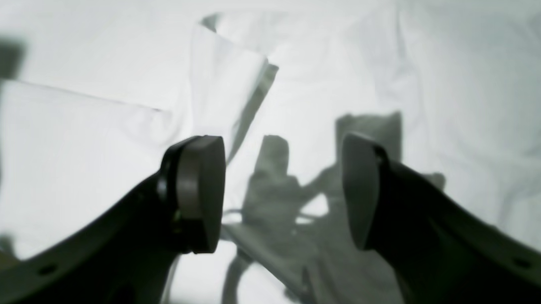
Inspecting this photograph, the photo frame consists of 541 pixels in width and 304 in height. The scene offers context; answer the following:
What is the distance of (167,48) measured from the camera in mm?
236

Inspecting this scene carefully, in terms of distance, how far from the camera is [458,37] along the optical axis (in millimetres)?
187

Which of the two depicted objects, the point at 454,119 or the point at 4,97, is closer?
the point at 454,119

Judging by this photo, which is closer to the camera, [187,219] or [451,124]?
[187,219]

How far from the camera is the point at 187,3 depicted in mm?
238

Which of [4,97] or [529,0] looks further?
[4,97]

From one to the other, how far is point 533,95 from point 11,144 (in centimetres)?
41.8

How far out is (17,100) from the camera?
0.26m

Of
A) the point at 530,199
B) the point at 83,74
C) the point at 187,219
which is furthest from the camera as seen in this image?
the point at 83,74

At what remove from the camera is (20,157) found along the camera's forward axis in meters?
0.25

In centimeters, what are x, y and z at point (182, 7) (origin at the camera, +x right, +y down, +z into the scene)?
(-7.4, -12.2, 23.8)

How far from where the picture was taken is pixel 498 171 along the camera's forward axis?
0.18m

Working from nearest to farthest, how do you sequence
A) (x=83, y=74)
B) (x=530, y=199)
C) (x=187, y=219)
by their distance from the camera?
(x=187, y=219)
(x=530, y=199)
(x=83, y=74)

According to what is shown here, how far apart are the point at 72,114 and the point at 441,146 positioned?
0.30 m

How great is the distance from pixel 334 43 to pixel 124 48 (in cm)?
17.5

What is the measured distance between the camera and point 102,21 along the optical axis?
24.4 cm

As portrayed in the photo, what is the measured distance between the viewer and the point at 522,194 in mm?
174

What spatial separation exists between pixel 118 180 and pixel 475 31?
28.9 centimetres

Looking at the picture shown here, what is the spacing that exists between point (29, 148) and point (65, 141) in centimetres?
3.7

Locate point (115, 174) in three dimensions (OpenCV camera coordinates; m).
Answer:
(-0.128, 0.019, 0.231)

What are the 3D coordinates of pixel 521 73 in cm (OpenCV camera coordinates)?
(17.0, -5.3, 18.1)

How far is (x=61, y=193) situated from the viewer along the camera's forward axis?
0.783ft

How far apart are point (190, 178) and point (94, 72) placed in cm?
22.0
